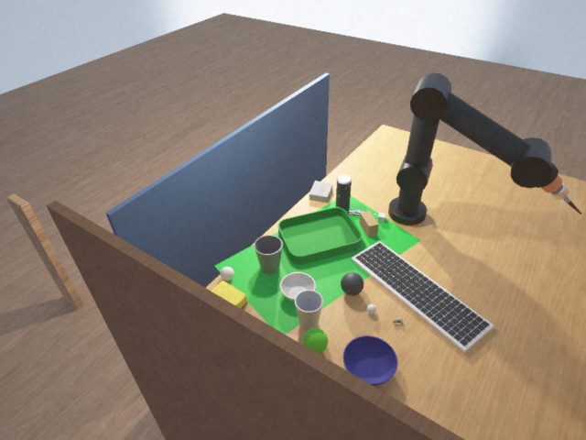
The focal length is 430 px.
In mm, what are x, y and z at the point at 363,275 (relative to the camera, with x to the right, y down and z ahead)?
(223, 174, 1342)

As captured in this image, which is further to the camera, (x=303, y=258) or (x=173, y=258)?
(x=173, y=258)

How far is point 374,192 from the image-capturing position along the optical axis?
5.482 ft

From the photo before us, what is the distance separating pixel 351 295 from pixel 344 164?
2.390ft

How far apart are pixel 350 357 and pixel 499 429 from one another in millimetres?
371

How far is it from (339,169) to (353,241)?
1.468 ft

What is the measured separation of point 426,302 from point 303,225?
506mm

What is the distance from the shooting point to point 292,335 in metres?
1.182

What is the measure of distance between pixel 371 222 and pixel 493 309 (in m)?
0.459

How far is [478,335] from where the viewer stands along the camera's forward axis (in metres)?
1.150

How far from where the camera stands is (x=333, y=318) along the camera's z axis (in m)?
1.220

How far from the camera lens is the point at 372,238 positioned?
146.8 cm

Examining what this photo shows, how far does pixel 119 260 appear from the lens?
2.408 feet

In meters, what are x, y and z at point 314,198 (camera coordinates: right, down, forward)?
(0.082, -0.082, 1.629)

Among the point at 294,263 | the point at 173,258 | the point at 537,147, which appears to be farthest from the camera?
the point at 173,258

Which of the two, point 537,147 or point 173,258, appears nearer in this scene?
point 537,147

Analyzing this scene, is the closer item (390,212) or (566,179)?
(390,212)

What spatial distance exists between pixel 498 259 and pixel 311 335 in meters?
0.694

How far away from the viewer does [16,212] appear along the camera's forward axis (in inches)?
76.40

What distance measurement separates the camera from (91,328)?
7.292 feet

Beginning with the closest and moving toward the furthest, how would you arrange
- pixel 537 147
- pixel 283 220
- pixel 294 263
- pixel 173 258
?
pixel 537 147 → pixel 294 263 → pixel 283 220 → pixel 173 258

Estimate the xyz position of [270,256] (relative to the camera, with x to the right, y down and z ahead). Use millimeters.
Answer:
(-67, 109, 1284)

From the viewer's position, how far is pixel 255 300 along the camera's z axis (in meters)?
1.278
